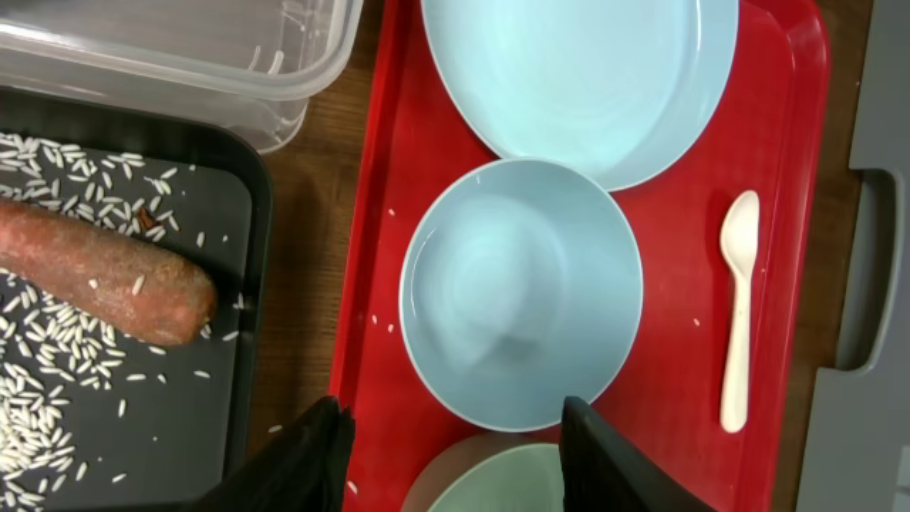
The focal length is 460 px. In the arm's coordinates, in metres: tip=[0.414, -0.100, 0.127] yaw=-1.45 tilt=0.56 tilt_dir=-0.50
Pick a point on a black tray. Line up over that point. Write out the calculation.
Black tray: pixel (188, 411)
Going straight down, the gripper lands at: (359, 326)
Error right in the image ≈ -0.073 m
Error up in the image ≈ -0.035 m
Image right, in the arm's axes = (cos(yaw), sin(yaw)) = (cos(-1.45), sin(-1.45)) = (0.121, -0.993)
Image up, in the arm's axes = (-sin(yaw), cos(yaw)) = (0.993, 0.121)
Move = error right · image right + error up · image up = -0.073 · (0.121, -0.993) + (-0.035) · (0.993, 0.121) = (-0.044, 0.068) m
New position = tip + move = (0.414, -0.100) + (-0.044, 0.068) = (0.370, -0.032) m
Distance to move = √((-0.044)² + 0.068²) = 0.081 m
Lined up to begin with (within 0.02 m)? 0.081 ≥ 0.02, so no
